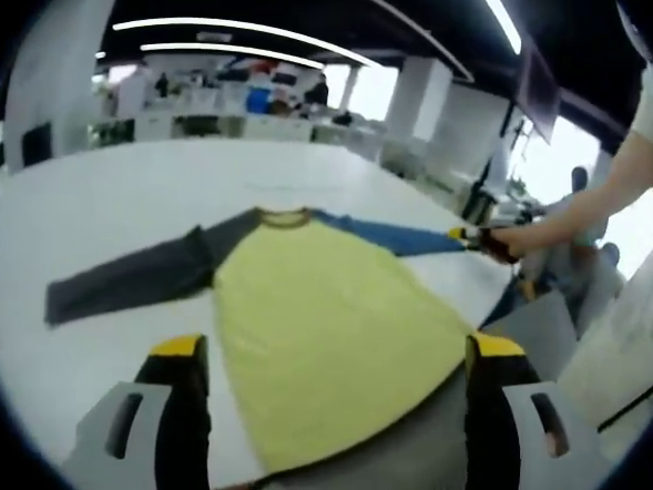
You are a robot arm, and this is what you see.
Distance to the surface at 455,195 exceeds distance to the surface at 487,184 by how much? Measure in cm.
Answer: 128.7 cm
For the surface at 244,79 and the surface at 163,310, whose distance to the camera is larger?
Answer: the surface at 244,79
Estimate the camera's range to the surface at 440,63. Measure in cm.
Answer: 305.8 cm
